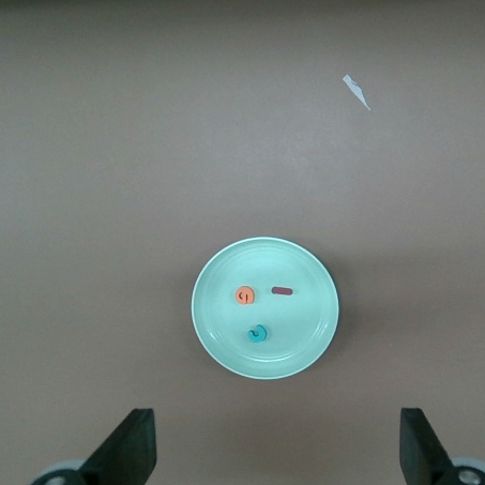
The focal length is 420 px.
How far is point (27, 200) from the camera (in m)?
0.561
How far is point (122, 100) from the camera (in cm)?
54.1
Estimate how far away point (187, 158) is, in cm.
55.3
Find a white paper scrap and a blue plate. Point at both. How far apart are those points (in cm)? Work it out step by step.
White paper scrap: pixel (348, 79), depth ≈ 53.9 cm
Blue plate: pixel (298, 320), depth ≈ 58.0 cm
Gap in the image plane ≈ 32.6 cm
Depth gap = 58.0 - 53.9 = 4.1 cm
Distance = sqrt(gap in the image plane^2 + depth gap^2) = sqrt(32.6^2 + 4.1^2) = 32.9 cm
